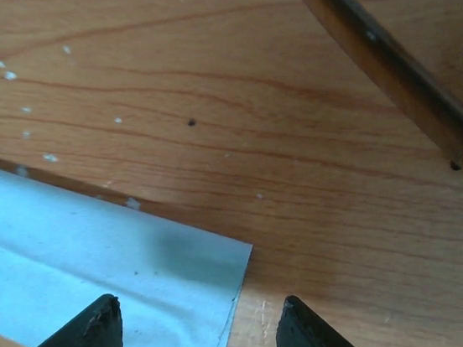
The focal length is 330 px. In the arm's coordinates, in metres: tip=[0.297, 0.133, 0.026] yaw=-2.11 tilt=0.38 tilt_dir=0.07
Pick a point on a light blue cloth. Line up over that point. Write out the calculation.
Light blue cloth: pixel (23, 251)
Spot straight below the gripper: (208, 287)
Gap right in the picture: about -0.074 m
Gap up in the picture: about 0.006 m
Picture right, in the arm's axes = (cos(yaw), sin(yaw)) = (cos(-2.11), sin(-2.11)) = (-0.513, -0.858)
Picture up, in the arm's axes = (-sin(yaw), cos(yaw)) = (0.858, -0.513)
Move = gap right * picture right + gap up * picture up = -0.074 * (-0.513, -0.858) + 0.006 * (0.858, -0.513) = (0.043, 0.060) m
New position = tip + move = (0.297, 0.133) + (0.043, 0.060) = (0.340, 0.193) m
Distance to move = sqrt(0.043^2 + 0.060^2) = 0.074 m
Lined up before moving (within 0.02 m)? 0.074 >= 0.02, so no
